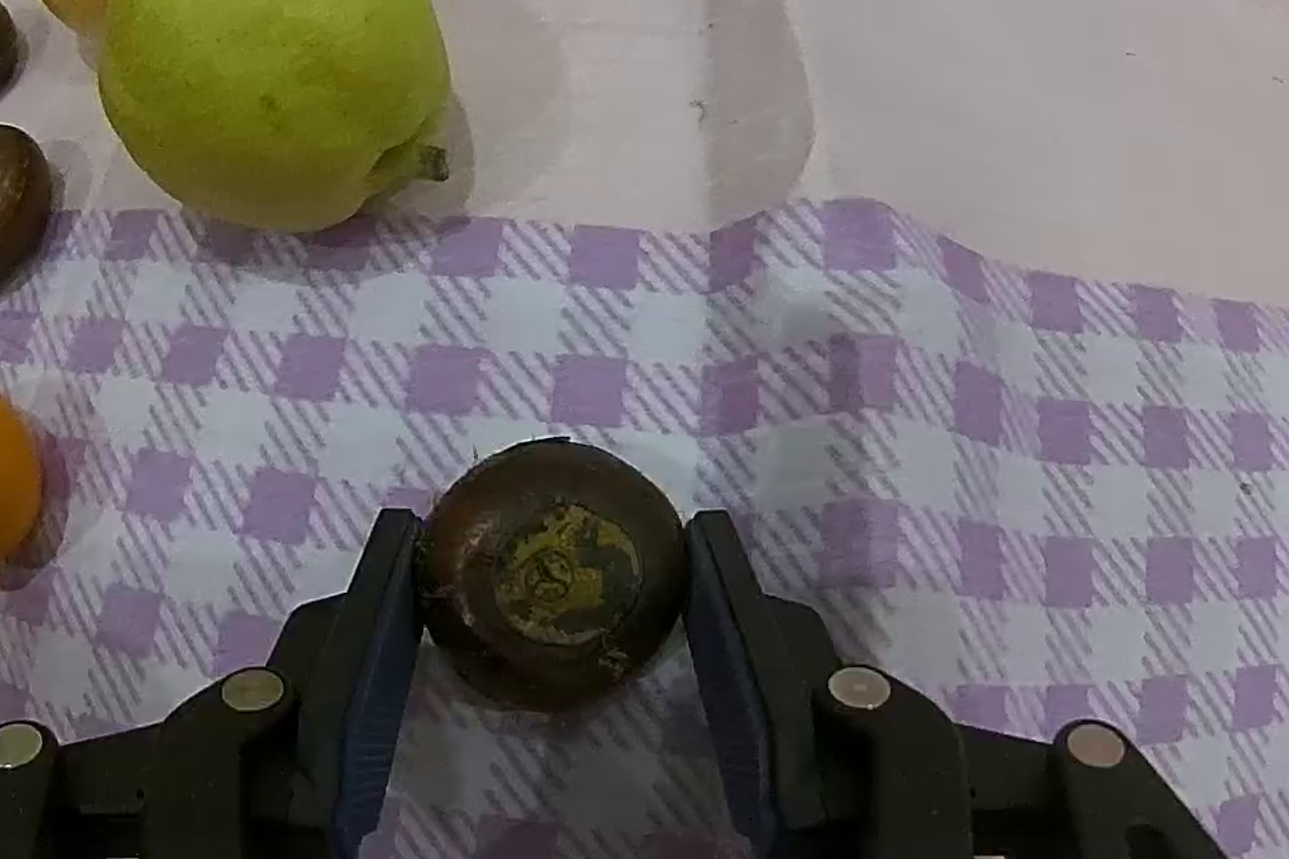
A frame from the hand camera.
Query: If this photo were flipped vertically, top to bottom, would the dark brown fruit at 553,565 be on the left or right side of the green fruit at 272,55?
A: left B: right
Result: B
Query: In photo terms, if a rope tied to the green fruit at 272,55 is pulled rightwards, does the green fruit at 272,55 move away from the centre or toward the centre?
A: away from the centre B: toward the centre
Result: B
